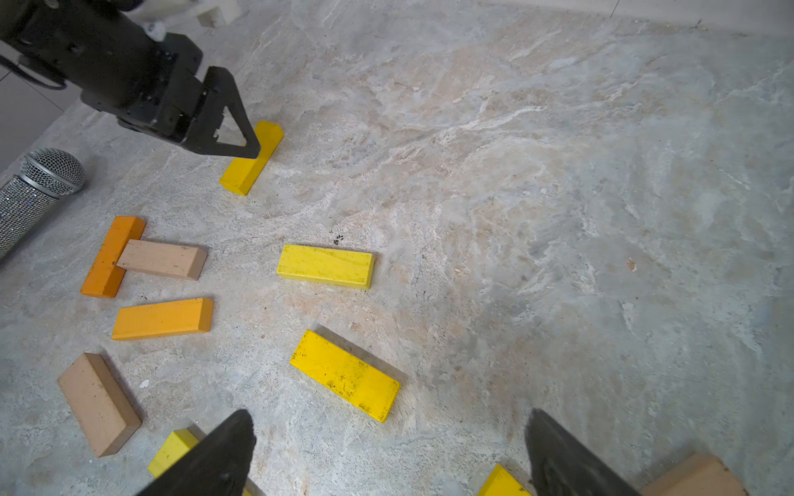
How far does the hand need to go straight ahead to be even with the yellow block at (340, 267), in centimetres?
16.9 cm
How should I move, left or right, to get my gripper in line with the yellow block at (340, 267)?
left
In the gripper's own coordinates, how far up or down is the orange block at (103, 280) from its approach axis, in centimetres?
6.1 cm down
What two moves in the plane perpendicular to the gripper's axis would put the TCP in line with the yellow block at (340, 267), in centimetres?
4.4 cm to the left / 3.3 cm down
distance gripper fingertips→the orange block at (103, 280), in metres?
0.367 m
